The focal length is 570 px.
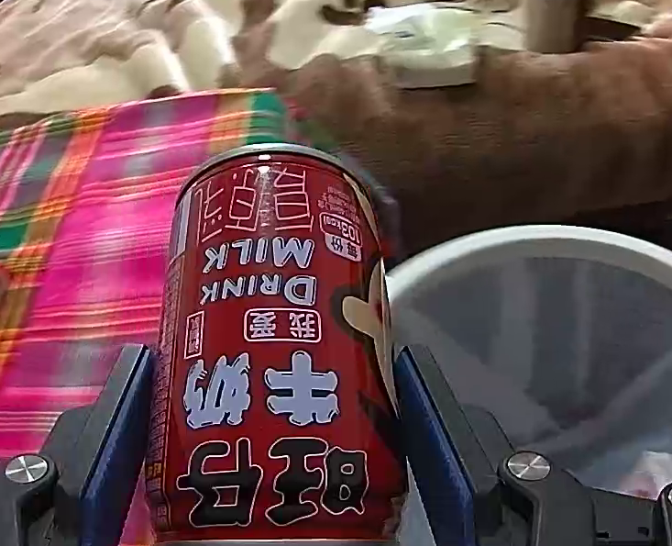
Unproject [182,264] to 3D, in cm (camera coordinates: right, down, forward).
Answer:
(-3.2, -0.2, 11.5)

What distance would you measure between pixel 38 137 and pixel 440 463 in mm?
491

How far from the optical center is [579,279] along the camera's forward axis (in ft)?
1.010

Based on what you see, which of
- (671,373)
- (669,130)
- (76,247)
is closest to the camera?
(671,373)

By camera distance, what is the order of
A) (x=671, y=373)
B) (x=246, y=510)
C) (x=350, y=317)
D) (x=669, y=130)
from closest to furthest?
(x=246, y=510), (x=350, y=317), (x=671, y=373), (x=669, y=130)

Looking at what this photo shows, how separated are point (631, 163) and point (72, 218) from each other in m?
0.578

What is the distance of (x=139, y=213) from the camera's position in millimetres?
357

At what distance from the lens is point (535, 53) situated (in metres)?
0.651

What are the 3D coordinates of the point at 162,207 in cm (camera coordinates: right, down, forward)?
(-11.4, -4.2, 35.9)

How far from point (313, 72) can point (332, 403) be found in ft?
1.902

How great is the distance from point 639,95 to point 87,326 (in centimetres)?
60.5

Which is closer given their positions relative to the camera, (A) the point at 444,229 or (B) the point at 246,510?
(B) the point at 246,510

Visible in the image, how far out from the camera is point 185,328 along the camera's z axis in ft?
0.347

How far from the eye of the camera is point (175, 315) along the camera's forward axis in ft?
0.362

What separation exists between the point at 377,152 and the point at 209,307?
48.3cm

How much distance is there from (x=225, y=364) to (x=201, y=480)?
0.021 m

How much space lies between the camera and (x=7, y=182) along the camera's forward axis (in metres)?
0.409

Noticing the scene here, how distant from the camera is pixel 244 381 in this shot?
0.097 meters

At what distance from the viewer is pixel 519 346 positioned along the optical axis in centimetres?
34.0

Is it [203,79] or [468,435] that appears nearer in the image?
[468,435]

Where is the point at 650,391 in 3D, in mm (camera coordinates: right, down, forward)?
(194, 75, 304)

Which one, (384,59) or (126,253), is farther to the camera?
(384,59)

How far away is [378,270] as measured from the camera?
0.123 m
